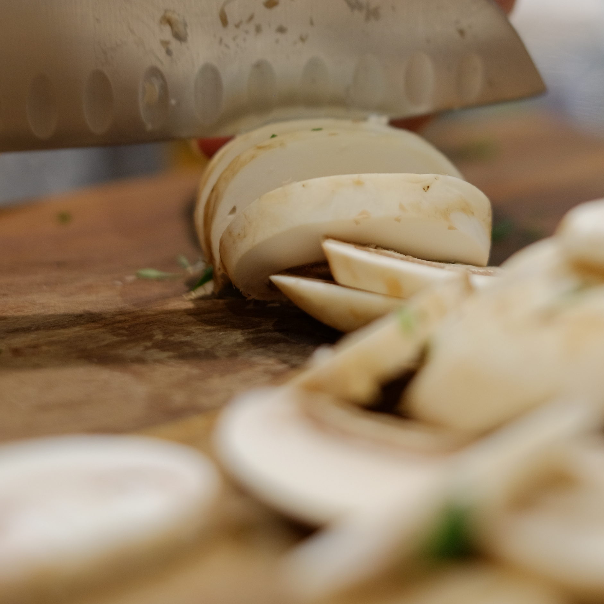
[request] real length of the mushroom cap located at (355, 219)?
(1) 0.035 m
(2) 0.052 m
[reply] (2) 0.052 m
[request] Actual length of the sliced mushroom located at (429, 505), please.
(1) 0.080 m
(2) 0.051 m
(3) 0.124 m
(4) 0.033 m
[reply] (2) 0.051 m
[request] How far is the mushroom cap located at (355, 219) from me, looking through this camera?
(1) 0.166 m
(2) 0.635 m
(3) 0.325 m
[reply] (3) 0.325 m
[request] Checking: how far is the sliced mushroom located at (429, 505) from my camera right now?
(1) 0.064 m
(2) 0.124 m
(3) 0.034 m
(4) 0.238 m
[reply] (4) 0.238 m
